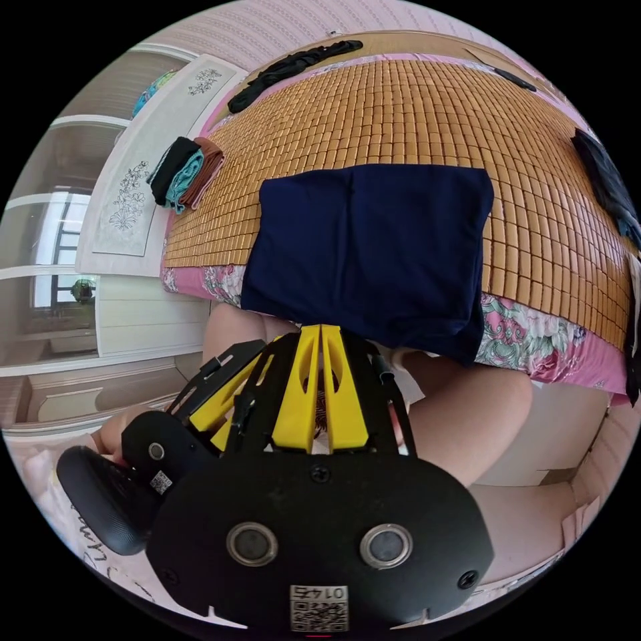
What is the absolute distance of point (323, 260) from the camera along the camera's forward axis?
334 millimetres

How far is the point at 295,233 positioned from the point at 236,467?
392 mm

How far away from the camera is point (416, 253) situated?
0.814ft

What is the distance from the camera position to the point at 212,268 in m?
0.545

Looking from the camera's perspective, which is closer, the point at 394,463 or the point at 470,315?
the point at 394,463

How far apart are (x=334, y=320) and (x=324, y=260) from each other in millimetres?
112

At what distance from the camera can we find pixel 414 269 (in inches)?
9.91

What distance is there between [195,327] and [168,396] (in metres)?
0.683

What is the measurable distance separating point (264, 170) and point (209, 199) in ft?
1.046

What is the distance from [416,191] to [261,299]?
0.387m

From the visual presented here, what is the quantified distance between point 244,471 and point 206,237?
0.745 meters

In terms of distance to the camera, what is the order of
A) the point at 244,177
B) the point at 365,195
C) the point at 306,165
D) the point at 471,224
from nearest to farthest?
1. the point at 471,224
2. the point at 365,195
3. the point at 306,165
4. the point at 244,177

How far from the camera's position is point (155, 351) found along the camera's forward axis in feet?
3.609

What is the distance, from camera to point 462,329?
231mm

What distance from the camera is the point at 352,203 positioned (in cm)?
29.4

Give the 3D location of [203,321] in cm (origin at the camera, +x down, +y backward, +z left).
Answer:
(-5.0, -148.4, 101.3)

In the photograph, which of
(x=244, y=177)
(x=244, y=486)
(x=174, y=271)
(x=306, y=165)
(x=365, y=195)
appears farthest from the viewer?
(x=174, y=271)

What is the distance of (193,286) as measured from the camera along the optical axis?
0.641 metres

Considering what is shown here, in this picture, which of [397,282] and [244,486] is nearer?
[244,486]

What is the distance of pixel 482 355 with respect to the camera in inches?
9.41

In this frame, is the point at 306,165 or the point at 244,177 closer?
the point at 306,165

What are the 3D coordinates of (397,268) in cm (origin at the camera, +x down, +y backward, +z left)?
(-8.9, -26.5, -12.1)

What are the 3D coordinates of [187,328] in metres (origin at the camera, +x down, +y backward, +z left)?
(0.008, -1.340, 1.090)
